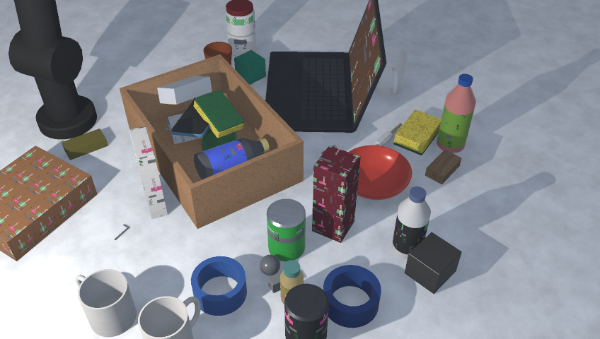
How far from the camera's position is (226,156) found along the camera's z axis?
1.308 m

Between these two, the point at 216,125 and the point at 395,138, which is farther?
the point at 395,138

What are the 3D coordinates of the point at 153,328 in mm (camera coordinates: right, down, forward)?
(-252, 274, 1062)

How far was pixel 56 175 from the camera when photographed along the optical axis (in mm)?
1303

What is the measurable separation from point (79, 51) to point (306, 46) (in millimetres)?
637

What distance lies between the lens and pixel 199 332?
1.106 metres

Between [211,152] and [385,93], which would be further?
[385,93]

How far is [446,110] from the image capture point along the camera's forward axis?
138.5 centimetres

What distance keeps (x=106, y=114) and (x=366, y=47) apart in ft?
2.192

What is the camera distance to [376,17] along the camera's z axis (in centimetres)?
149.8

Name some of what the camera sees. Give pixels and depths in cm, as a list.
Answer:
- bowl [381, 172]: 139.2 cm
- block [443, 167]: 137.6 cm

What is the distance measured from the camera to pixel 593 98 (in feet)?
5.233

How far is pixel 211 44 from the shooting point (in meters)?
1.617

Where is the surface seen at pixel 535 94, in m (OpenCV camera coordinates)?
(0.613, -0.196, 1.607)

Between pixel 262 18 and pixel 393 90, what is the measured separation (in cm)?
54.0

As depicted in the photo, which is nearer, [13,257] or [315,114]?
[13,257]

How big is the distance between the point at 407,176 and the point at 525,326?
1.306 feet

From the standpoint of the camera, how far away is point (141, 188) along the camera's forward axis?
1359mm
